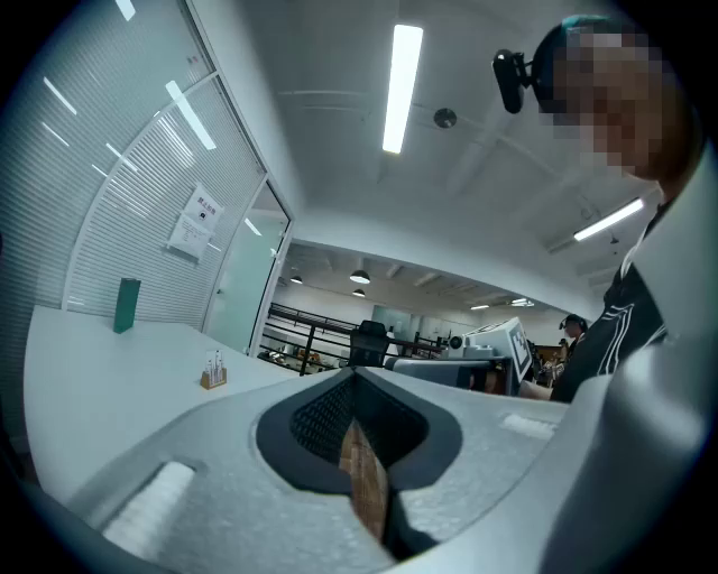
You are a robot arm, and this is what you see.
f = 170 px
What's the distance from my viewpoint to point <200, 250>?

about 1.04 m

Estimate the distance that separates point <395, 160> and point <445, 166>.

about 0.84 m

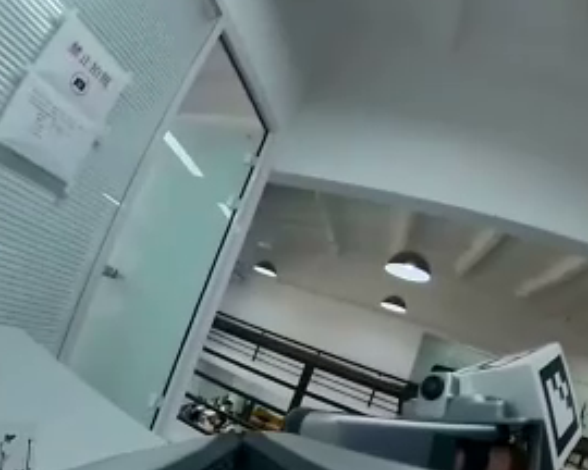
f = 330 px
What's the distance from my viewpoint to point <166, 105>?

about 1.37 m

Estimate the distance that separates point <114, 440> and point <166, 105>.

about 1.33 m

